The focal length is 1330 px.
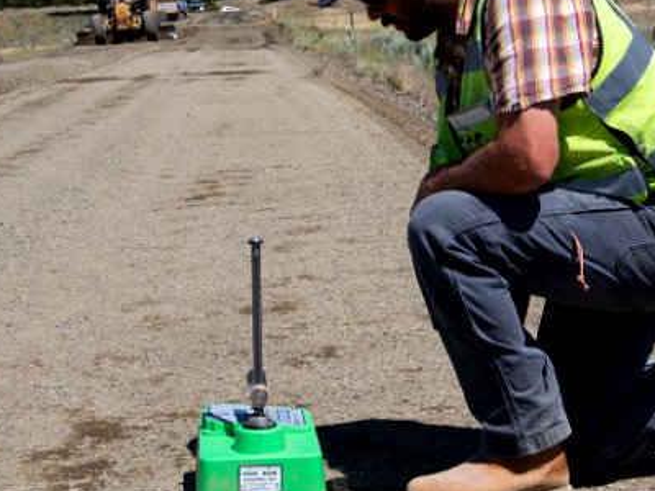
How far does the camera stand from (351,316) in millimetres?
5991

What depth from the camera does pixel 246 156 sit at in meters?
12.2

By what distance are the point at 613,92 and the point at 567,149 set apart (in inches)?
8.1

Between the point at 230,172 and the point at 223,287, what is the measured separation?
14.6 ft

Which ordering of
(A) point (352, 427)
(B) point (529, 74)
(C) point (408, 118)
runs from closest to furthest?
1. (B) point (529, 74)
2. (A) point (352, 427)
3. (C) point (408, 118)

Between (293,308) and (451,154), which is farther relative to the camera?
(293,308)

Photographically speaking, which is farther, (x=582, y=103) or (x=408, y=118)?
(x=408, y=118)

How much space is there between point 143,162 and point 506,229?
348 inches

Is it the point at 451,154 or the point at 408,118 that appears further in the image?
the point at 408,118

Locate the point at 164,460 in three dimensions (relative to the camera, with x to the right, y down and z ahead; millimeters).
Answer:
(-505, 670, 4223)

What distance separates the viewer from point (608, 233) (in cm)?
344

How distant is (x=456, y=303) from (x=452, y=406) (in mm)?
1309

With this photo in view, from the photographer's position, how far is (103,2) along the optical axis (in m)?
50.7

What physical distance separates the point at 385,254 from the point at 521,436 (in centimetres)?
382

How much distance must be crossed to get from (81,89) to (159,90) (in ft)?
5.94

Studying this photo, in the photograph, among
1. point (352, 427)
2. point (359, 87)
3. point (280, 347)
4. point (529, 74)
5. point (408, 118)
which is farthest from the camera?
point (359, 87)

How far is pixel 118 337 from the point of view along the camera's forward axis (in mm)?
5770

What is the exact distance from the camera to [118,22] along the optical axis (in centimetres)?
4959

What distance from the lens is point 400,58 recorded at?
26.6 meters

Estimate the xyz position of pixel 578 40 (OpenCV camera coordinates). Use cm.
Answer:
(62, -51, 323)

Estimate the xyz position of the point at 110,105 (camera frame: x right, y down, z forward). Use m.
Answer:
(-3.02, -1.96, 18.83)

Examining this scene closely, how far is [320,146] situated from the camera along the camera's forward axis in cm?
1256

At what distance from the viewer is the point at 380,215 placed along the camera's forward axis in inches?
338
